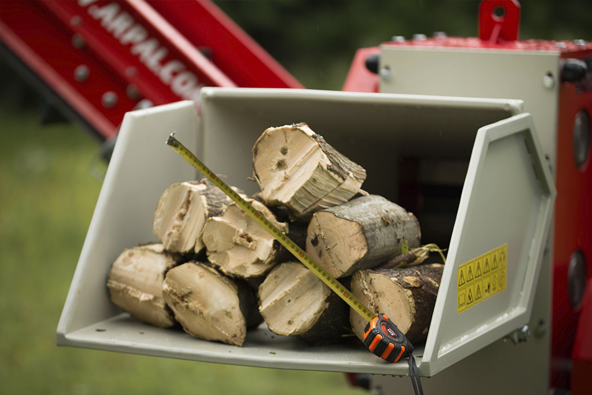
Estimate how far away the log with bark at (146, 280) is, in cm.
247.6
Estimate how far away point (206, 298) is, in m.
2.418
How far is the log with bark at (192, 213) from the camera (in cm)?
247.5
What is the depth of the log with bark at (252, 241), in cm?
241.0
